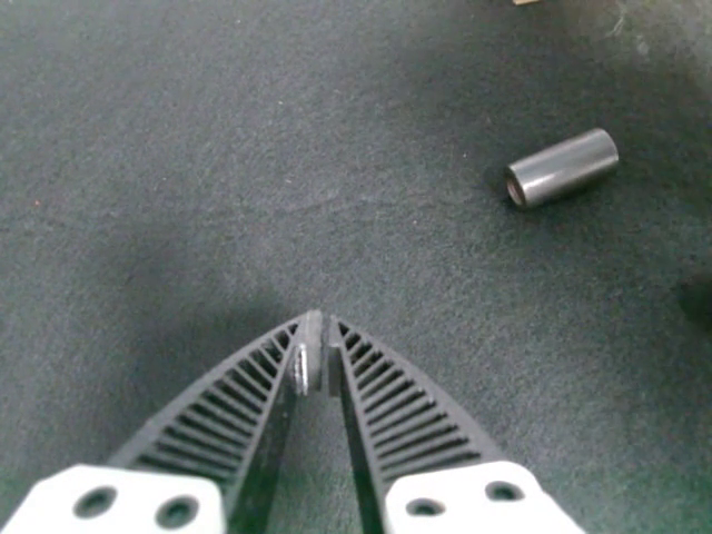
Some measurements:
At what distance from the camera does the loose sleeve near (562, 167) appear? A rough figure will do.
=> 171 millimetres
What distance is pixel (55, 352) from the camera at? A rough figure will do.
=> 204 millimetres
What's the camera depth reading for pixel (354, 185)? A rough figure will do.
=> 204 millimetres
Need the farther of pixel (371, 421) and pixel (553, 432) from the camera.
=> Pixel (553, 432)
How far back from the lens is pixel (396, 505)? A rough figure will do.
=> 72 millimetres
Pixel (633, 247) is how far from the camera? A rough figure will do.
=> 169 millimetres
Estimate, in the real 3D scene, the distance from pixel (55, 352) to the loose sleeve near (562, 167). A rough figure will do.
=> 206 millimetres
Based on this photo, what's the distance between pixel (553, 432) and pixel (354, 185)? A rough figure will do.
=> 115 millimetres
